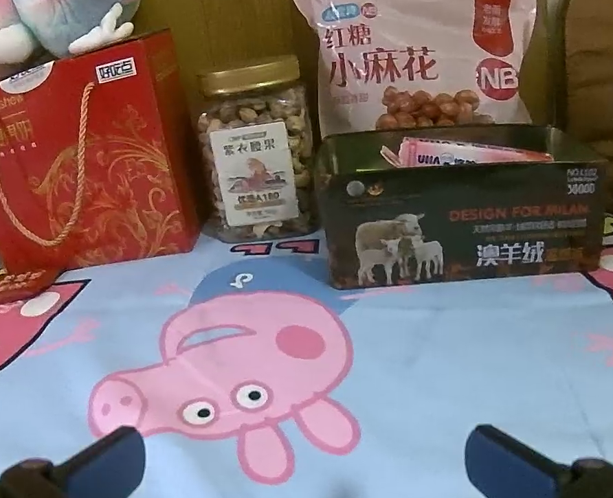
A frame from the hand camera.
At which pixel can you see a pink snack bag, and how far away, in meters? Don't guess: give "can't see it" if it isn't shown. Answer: (x=420, y=46), 0.42 m
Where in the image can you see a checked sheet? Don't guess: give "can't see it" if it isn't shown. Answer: can't see it
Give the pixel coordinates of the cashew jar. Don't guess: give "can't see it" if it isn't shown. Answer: (x=258, y=149)
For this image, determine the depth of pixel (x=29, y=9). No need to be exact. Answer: I'd say 0.35 m.
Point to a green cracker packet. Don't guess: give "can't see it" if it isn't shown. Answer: can't see it
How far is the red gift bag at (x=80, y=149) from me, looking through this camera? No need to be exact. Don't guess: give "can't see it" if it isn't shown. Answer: Roughly 0.38 m.
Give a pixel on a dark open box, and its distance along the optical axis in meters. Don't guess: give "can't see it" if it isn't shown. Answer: (x=464, y=221), 0.32 m
